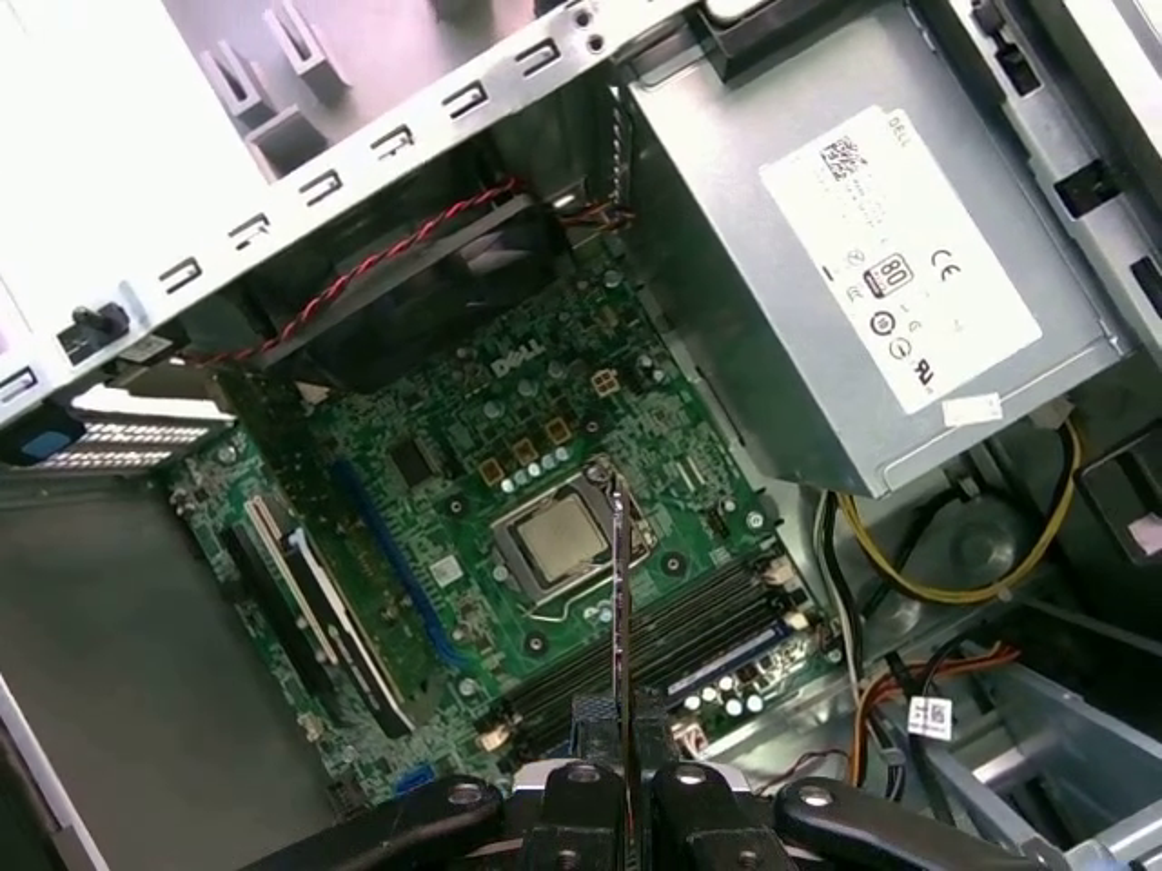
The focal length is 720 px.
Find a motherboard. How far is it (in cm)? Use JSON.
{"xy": [405, 539], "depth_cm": 34.4}
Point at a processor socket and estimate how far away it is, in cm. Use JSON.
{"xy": [554, 545], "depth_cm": 33.4}
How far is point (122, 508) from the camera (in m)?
0.319
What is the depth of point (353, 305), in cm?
20.1
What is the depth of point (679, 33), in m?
0.198
